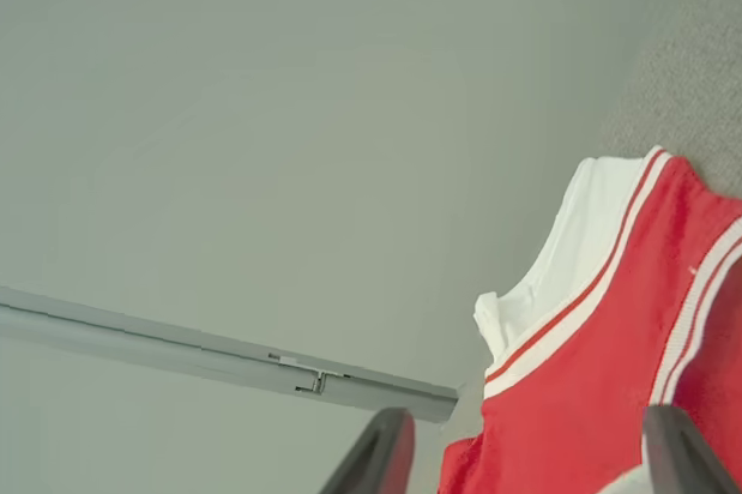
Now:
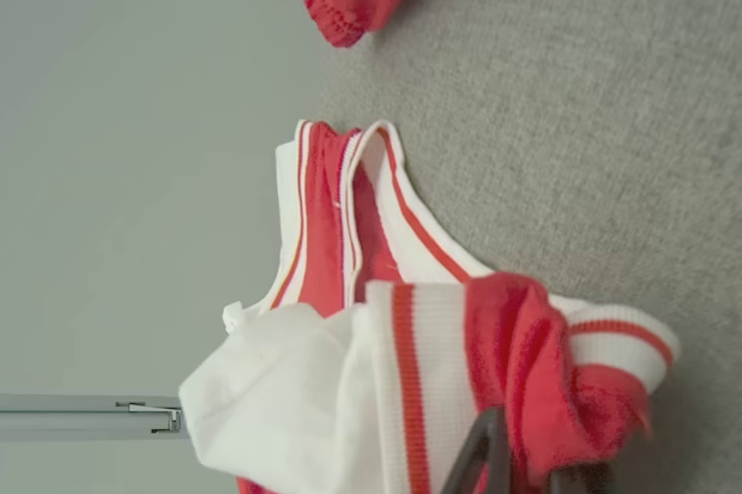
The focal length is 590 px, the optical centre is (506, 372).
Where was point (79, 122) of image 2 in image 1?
[309, 63]
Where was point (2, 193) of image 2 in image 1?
[214, 123]
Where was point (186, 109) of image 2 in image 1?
[422, 69]
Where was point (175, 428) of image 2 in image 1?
[318, 390]
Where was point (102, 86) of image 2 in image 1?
[342, 28]
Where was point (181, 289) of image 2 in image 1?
[362, 257]
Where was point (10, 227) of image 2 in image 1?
[212, 160]
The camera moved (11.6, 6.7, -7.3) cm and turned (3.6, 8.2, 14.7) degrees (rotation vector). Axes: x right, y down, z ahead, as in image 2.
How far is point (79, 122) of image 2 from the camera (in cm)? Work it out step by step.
In image 1: (309, 63)
Lens distortion: too large to triangulate
Estimated depth ≈ 56.7 cm
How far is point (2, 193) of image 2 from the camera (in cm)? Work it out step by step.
In image 1: (214, 123)
Lens distortion: too large to triangulate
Estimated depth ≈ 56.5 cm
